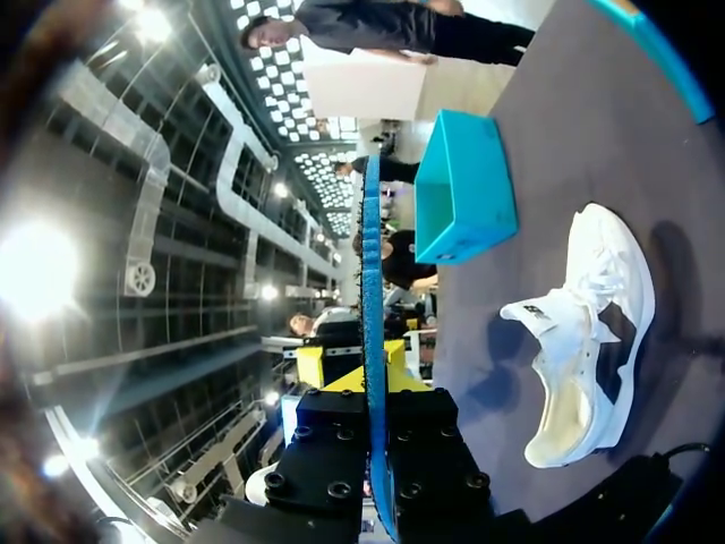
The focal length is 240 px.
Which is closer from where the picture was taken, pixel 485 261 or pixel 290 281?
pixel 485 261

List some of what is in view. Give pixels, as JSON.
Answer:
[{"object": "insole", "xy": [370, 285]}, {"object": "shoe", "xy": [583, 329]}]

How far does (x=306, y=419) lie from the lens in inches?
2.64

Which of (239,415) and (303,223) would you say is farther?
(303,223)

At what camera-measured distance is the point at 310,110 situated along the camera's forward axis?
5.237m

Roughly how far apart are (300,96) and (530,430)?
7026 millimetres

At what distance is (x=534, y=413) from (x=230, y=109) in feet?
22.550

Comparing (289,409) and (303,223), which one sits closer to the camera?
(289,409)

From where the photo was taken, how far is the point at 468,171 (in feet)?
1.339

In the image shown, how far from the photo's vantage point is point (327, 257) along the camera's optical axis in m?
7.606

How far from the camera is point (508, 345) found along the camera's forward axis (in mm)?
422

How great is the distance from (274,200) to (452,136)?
24.608 ft

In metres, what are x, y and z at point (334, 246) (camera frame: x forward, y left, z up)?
(7.615, 1.408, 1.041)

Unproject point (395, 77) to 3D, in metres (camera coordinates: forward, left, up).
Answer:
(3.821, -0.386, 4.371)

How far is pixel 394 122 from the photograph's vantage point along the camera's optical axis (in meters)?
6.072

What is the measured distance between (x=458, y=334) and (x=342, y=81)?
5694 mm

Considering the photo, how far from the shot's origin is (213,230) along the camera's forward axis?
460.0cm

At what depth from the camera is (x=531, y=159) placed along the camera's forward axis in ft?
1.073
